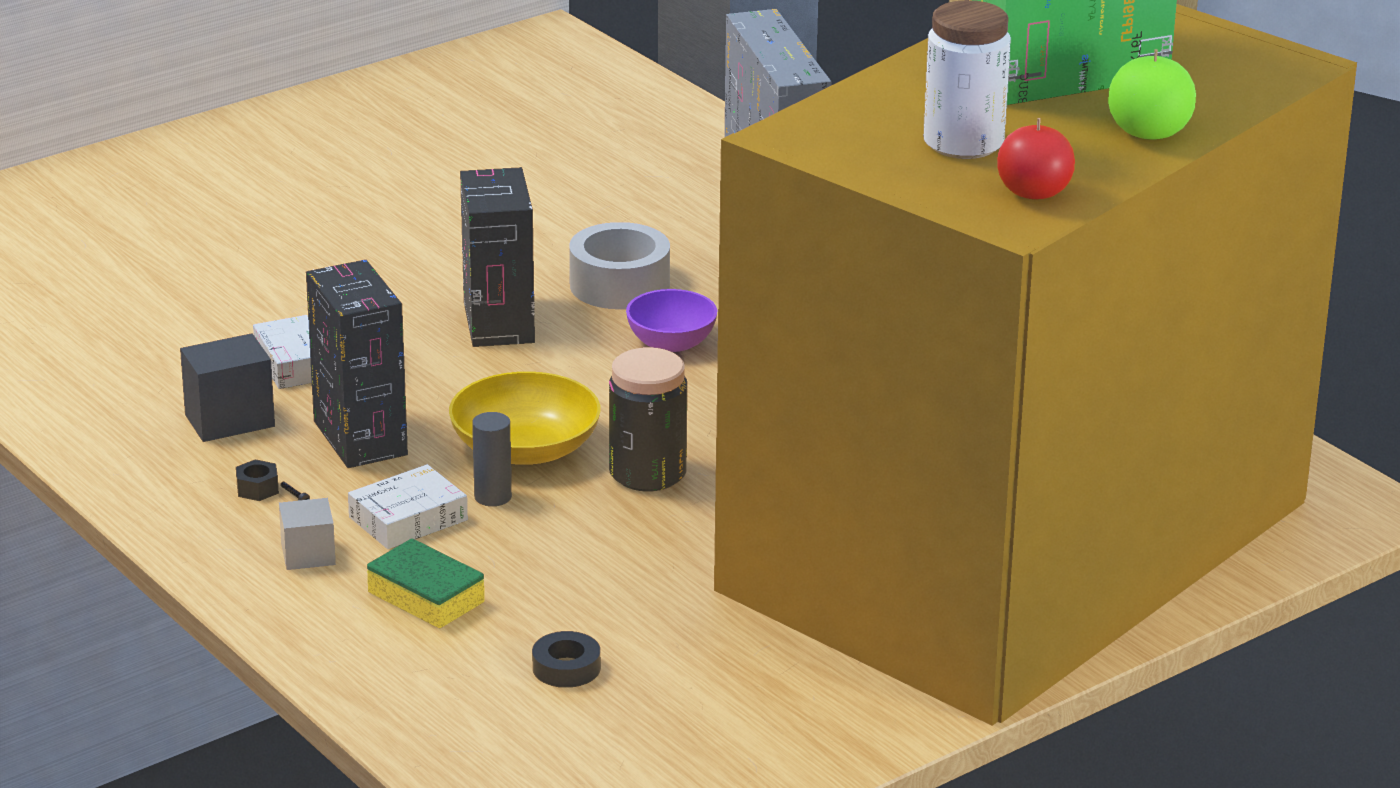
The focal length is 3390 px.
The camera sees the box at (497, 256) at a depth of 3.43 metres.
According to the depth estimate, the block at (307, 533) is 3.10 metres from the camera.
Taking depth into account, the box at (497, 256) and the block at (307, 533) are 0.45 metres apart.
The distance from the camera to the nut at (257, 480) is 3.21 metres.
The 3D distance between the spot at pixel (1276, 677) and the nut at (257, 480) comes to 1.79 metres.
